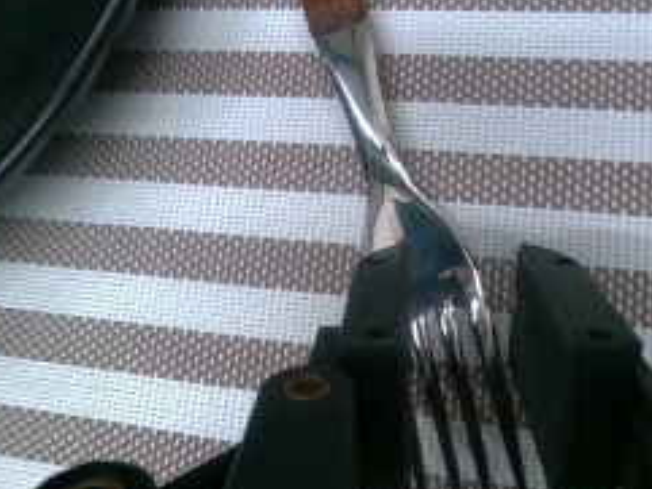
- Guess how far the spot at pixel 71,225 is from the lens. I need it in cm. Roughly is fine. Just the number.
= 15
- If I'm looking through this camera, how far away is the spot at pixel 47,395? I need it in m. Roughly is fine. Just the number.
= 0.15
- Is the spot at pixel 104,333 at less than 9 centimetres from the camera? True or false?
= false
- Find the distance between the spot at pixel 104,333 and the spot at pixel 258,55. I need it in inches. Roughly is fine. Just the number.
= 3
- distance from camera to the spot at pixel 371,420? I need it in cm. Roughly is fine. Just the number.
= 7
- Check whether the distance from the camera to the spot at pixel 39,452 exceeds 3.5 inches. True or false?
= true
